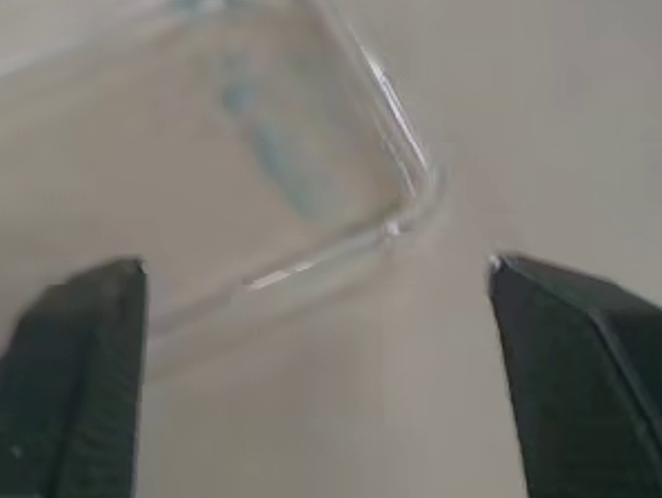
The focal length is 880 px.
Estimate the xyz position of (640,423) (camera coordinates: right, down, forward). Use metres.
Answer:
(0.023, 0.013, 0.068)

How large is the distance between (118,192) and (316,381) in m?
0.042

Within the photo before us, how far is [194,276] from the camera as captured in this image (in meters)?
0.128

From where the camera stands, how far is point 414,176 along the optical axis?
136 mm

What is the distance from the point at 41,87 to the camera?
0.445 feet

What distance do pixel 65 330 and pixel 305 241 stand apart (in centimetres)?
6.0

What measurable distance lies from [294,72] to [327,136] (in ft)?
0.041

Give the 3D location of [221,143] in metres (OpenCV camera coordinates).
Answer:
(-0.017, -0.016, 0.136)

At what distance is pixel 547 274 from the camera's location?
98mm

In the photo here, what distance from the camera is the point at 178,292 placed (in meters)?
0.126

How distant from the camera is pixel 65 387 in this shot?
0.068 metres

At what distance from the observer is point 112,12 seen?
14.1cm

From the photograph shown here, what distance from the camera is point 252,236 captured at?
13.1cm

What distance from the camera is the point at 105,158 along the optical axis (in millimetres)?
133

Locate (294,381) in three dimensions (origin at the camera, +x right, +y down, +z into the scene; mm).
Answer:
(-5, 18, 119)
